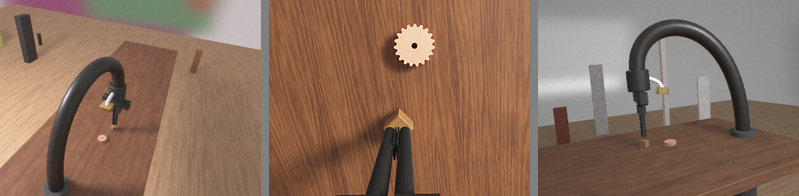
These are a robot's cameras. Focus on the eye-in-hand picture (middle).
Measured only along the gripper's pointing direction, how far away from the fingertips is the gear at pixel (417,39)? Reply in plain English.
About 29 millimeters.
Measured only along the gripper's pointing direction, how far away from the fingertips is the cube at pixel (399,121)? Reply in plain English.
About 15 millimeters.
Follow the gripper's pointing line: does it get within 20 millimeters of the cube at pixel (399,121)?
Yes
